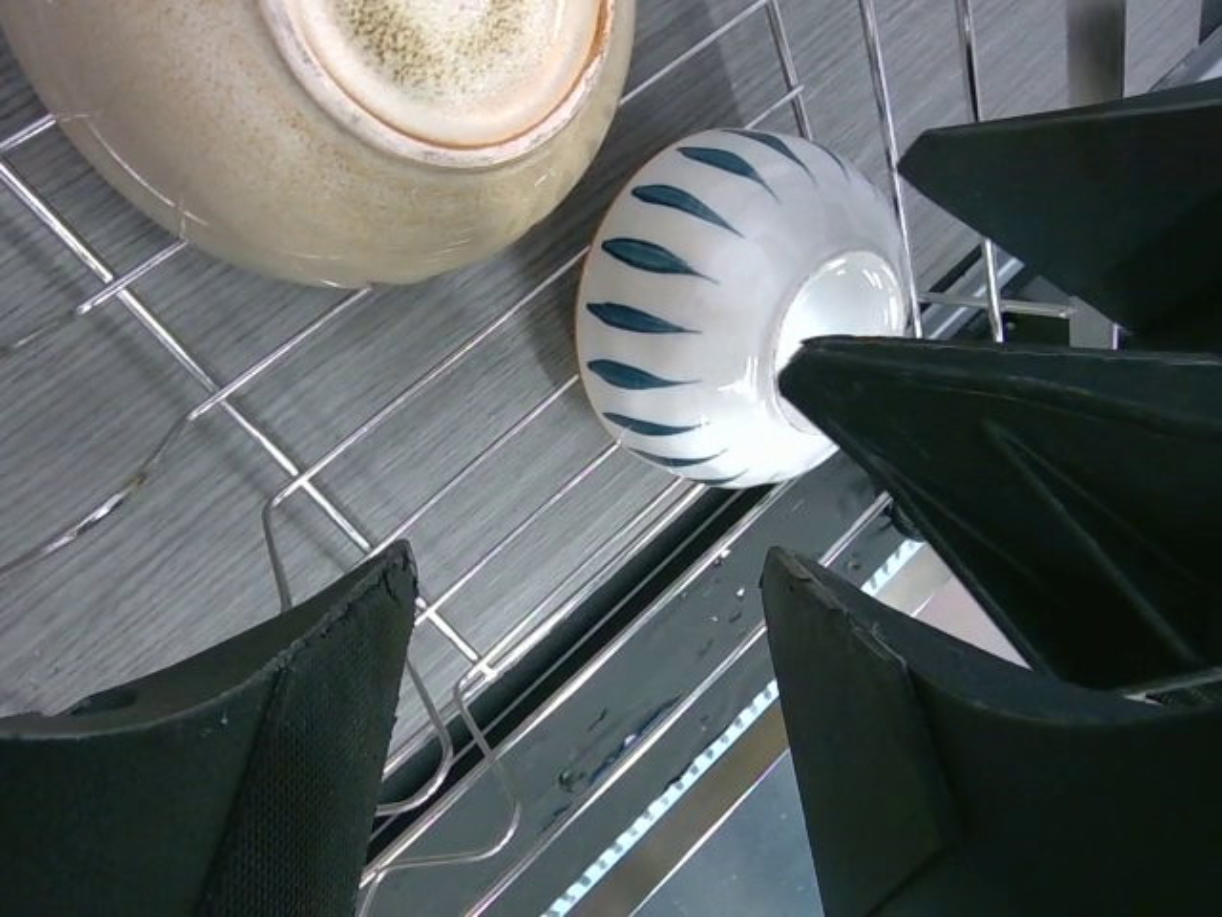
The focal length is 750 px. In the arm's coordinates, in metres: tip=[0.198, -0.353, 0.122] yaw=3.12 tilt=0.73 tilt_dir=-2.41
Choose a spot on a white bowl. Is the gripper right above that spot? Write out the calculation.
White bowl: pixel (749, 243)
Where the gripper would land: (408, 408)
Error right in the picture ≈ 0.070 m
Error up in the picture ≈ 0.053 m
Picture right, in the arm's axes = (cos(yaw), sin(yaw)) = (cos(3.12), sin(3.12)) = (-1.000, 0.022)
Picture up, in the arm's axes = (-sin(yaw), cos(yaw)) = (-0.022, -1.000)
Move = error right × picture right + error up × picture up = 0.070 × (-1.000, 0.022) + 0.053 × (-0.022, -1.000) = (-0.071, -0.051) m
New position = tip + move = (0.198, -0.353) + (-0.071, -0.051) = (0.127, -0.404) m
Length of the move = √((-0.071)² + (-0.051)²) = 0.087 m
Lined up (within 0.02 m)? 0.087 ≥ 0.02, so no
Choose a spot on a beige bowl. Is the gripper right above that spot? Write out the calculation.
Beige bowl: pixel (319, 142)
Where the gripper would land: (408, 408)
Error right in the picture ≈ -0.038 m
Error up in the picture ≈ 0.076 m
Picture right, in the arm's axes = (cos(yaw), sin(yaw)) = (cos(3.12), sin(3.12)) = (-1.000, 0.022)
Picture up, in the arm's axes = (-sin(yaw), cos(yaw)) = (-0.022, -1.000)
Move = error right × picture right + error up × picture up = -0.038 × (-1.000, 0.022) + 0.076 × (-0.022, -1.000) = (0.036, -0.077) m
New position = tip + move = (0.198, -0.353) + (0.036, -0.077) = (0.234, -0.430) m
Length of the move = √(0.036² + (-0.077)²) = 0.085 m
Lined up (within 0.02 m)? 0.085 ≥ 0.02, so no
